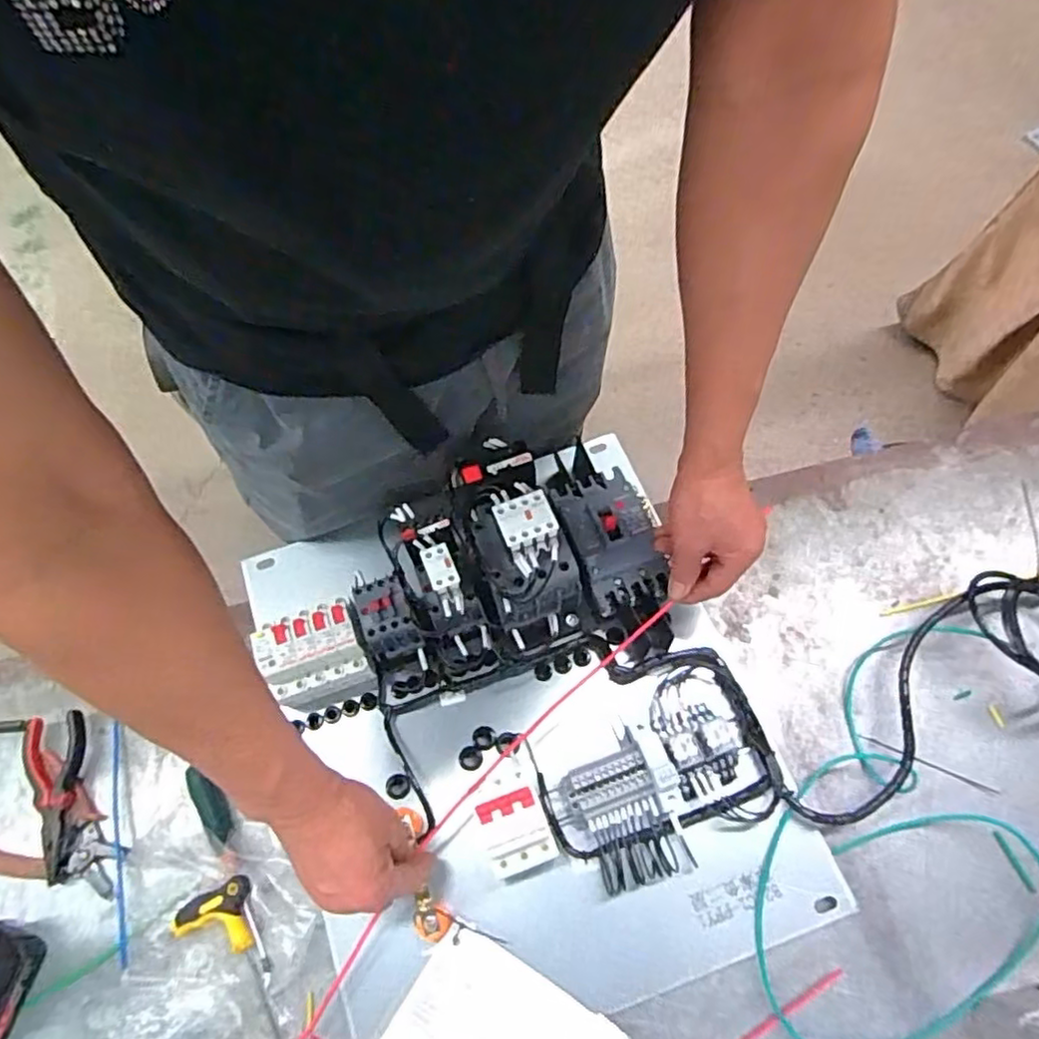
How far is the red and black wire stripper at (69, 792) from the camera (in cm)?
61.9
